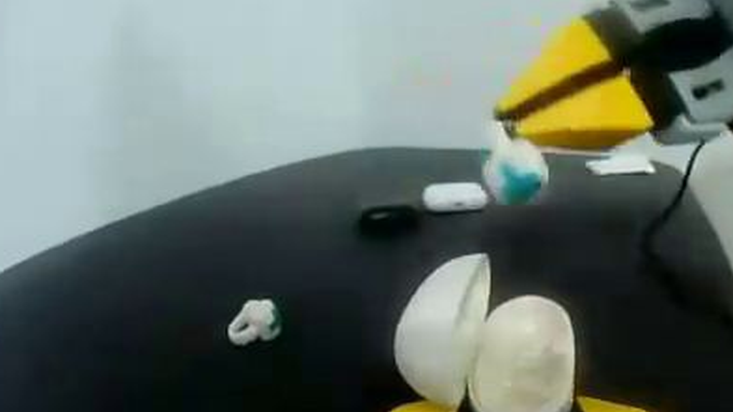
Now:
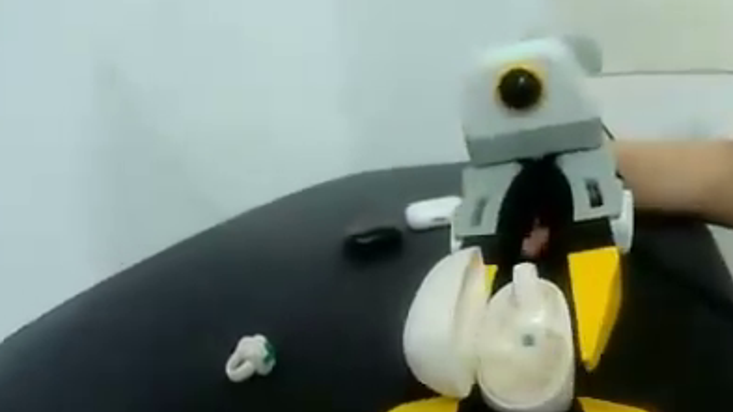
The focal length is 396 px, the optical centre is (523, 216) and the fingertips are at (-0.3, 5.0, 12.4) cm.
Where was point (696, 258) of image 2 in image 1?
[706, 268]
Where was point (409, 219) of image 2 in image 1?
[426, 200]
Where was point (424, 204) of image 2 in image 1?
[443, 187]
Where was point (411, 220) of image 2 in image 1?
[428, 202]
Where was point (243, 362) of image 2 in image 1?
[247, 326]
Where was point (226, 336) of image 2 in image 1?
[230, 297]
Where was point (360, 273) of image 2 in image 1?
[374, 247]
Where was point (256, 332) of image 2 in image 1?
[263, 297]
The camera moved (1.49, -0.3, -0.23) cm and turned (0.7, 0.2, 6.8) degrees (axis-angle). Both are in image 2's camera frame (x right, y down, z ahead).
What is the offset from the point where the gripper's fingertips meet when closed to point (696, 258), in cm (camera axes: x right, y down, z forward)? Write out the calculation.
Same point in image 1: (706, 268)
Lens distortion: too large to triangulate
Depth ≈ 23.6 cm
Right of the camera ≈ 11.1 cm
Down from the camera ≈ 2.7 cm
From the fingertips = (right, down, depth) - fingertips = (11.1, 2.7, 23.6) - (-0.3, 5.0, 12.4) = (11.4, -2.3, 11.2) cm
Between the fingers? no
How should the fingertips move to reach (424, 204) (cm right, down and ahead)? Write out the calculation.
Same point in image 1: (443, 187)
Lens distortion: too large to triangulate
Depth ≈ 36.4 cm
Right of the camera ≈ -9.3 cm
Down from the camera ≈ -1.1 cm
From the fingertips = (right, down, depth) - fingertips = (-9.3, -1.1, 36.4) - (-0.3, 5.0, 12.4) = (-9.0, -6.1, 24.0) cm
Between the fingers? no
